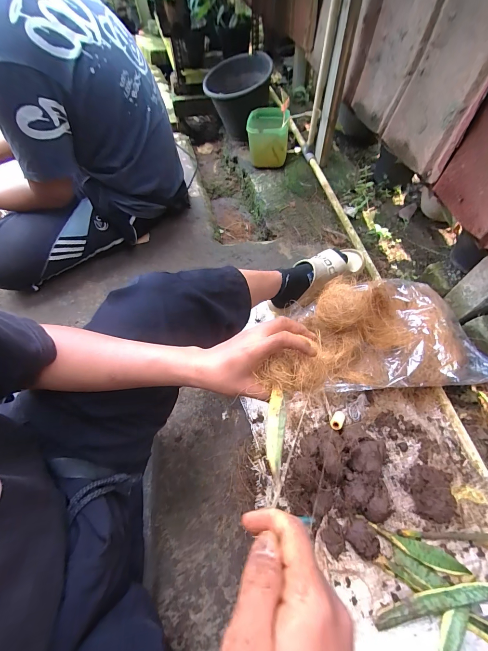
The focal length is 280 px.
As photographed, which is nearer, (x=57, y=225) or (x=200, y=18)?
(x=57, y=225)

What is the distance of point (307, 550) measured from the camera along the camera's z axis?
173 millimetres

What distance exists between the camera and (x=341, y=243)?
38.16 inches

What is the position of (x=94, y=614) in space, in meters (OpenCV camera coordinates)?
(-0.165, 0.319, 0.307)

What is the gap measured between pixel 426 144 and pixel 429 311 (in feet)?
1.290

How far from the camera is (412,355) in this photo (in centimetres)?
62.8

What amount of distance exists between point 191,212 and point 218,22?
93.3cm

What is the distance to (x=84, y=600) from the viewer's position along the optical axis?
29.5cm

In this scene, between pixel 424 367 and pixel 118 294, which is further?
pixel 424 367

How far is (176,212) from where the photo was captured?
3.112ft

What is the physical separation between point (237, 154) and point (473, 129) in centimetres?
96.0

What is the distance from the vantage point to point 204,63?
1.342m

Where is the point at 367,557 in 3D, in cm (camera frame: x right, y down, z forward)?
(22.8, 42.7, 51.3)

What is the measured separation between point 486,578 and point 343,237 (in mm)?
903

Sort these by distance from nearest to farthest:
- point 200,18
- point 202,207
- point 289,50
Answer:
point 202,207 → point 200,18 → point 289,50

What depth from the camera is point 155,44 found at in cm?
147.4

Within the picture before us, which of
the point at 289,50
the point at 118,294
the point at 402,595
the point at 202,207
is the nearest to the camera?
the point at 118,294

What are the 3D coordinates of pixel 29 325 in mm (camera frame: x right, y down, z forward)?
(-251, 1, 326)

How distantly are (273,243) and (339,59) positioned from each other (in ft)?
1.863

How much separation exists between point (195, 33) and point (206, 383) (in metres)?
1.448

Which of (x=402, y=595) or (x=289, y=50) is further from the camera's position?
(x=289, y=50)

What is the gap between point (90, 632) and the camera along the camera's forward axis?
0.302 m

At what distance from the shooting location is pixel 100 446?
395 millimetres
